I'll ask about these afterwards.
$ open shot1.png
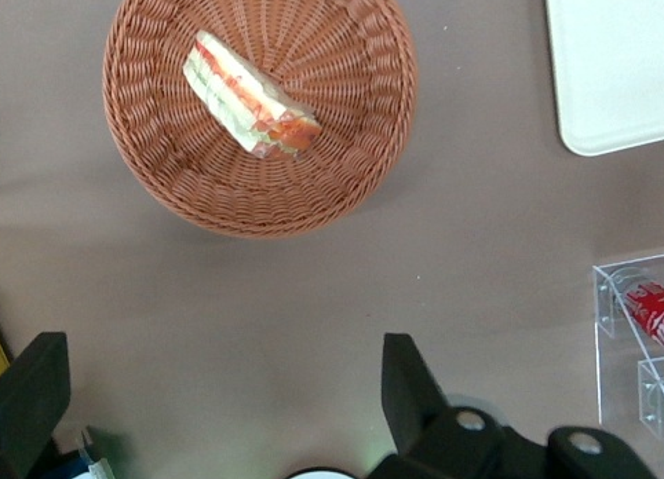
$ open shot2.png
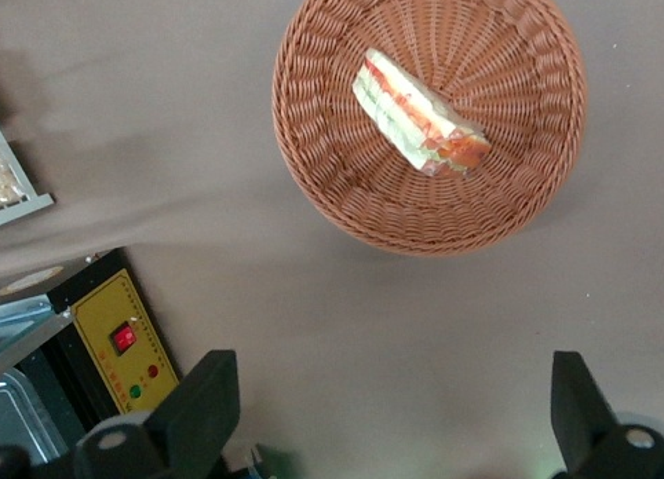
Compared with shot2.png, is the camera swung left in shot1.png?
No.
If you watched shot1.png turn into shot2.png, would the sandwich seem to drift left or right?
Right.
